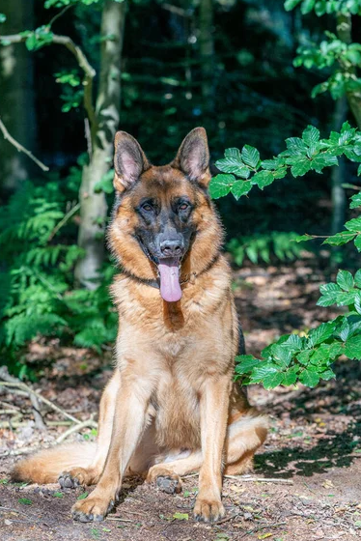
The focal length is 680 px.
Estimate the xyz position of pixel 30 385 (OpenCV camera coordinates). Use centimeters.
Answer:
(-154, 119, 697)

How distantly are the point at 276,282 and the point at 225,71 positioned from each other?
3714 millimetres

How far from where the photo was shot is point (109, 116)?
26.4 feet

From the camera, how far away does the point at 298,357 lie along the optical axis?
12.6 ft

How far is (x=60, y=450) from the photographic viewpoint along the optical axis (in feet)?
15.8

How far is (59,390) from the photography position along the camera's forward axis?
23.2 ft

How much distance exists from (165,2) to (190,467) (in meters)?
11.0

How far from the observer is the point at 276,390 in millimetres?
7304

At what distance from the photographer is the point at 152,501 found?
4349mm

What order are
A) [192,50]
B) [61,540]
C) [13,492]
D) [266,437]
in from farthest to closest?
[192,50] → [266,437] → [13,492] → [61,540]

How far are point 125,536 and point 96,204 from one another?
5057 millimetres

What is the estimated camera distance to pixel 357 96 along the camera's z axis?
651 cm

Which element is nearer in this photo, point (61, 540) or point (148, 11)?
point (61, 540)

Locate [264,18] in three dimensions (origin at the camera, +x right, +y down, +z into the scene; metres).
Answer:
(2.95, -8.77, 23.51)

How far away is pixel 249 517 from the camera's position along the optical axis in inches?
159

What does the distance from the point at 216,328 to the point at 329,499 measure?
1.29 m

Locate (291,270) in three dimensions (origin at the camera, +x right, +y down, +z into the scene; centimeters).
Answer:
(189, -1, 1156)

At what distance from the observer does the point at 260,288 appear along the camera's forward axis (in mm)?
10801

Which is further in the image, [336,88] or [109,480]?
[336,88]

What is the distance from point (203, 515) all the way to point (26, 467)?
51.8 inches

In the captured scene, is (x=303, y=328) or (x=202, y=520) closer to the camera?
(x=202, y=520)

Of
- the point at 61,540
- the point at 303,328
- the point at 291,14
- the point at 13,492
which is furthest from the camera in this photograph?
the point at 291,14

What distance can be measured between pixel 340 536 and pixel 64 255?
20.7ft
